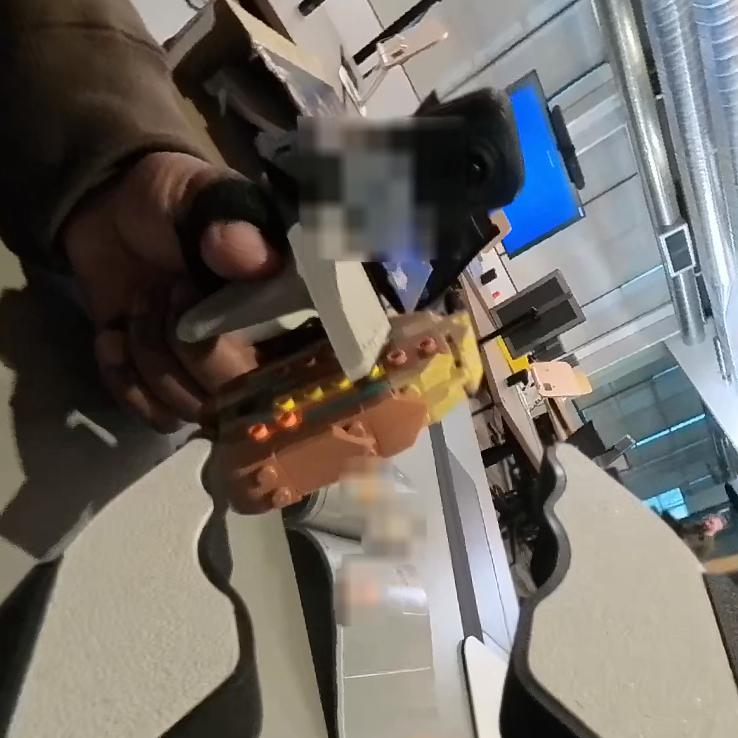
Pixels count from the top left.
**Question:** Give the 3D distance separating the assembly at pixel x=331, y=424 and the spot at pixel x=8, y=312. (Unit: meters) Roughly is fine.
**Answer:** 0.17

**Question:** What's the depth of the assembly at pixel x=331, y=424 in this frame in meters? Roughly is fine.
**Answer:** 0.14

**Question:** does the spot at pixel x=8, y=312 sit further than 0.1 m away from the lens
Return a boolean.
**Answer:** True

**Question:** So is the spot at pixel x=449, y=382 further from the camera than 0.11 m, would you say? Return a boolean.
**Answer:** True

